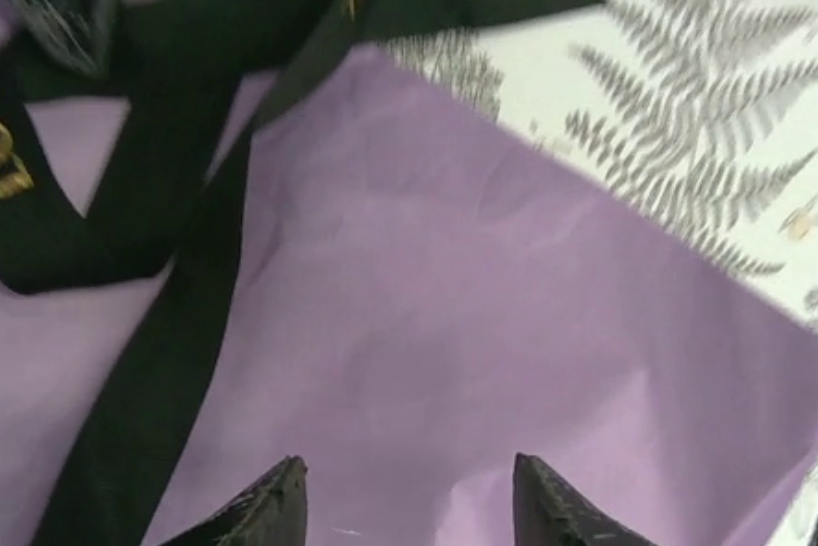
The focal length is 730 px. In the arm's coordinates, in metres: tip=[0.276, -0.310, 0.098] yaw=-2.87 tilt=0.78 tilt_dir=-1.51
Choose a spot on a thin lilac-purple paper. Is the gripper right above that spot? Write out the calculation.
Thin lilac-purple paper: pixel (452, 306)
Going straight down, the gripper lands at: (372, 440)
Offset right in the picture ≈ 0.020 m
Offset up in the picture ≈ 0.036 m
Picture right, in the arm's axes = (cos(yaw), sin(yaw)) = (cos(-2.87), sin(-2.87)) = (-0.963, -0.268)
Picture up, in the arm's axes = (-sin(yaw), cos(yaw)) = (0.268, -0.963)
Move = offset right × picture right + offset up × picture up = 0.020 × (-0.963, -0.268) + 0.036 × (0.268, -0.963) = (-0.010, -0.040) m
New position = tip + move = (0.276, -0.310) + (-0.010, -0.040) = (0.266, -0.350) m
Distance to move = √((-0.010)² + (-0.040)²) = 0.041 m
Lined up (within 0.02 m)? 0.041 ≥ 0.02, so no
